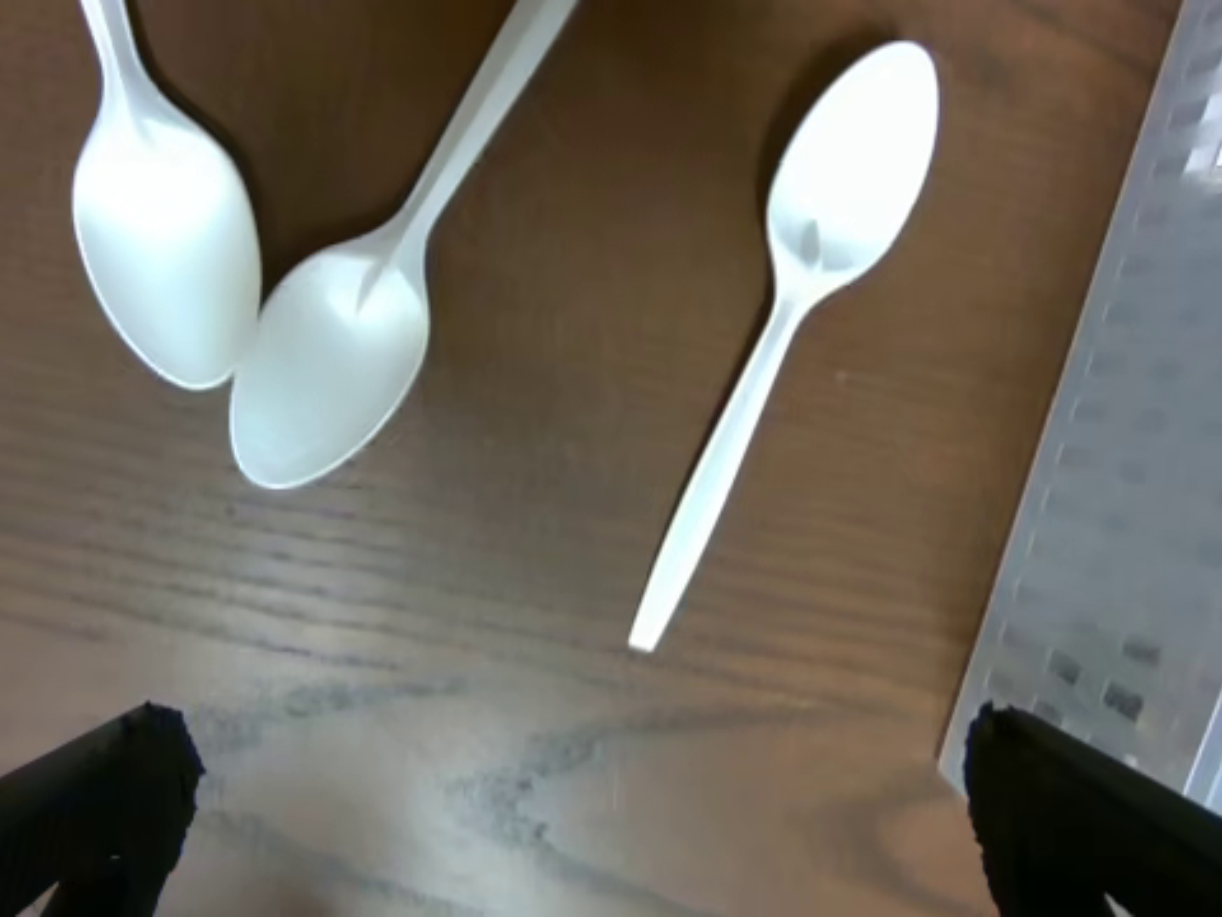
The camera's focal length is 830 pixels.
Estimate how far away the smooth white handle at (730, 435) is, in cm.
22.7
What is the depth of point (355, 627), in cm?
21.6
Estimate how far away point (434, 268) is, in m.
0.203
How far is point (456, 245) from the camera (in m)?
0.203
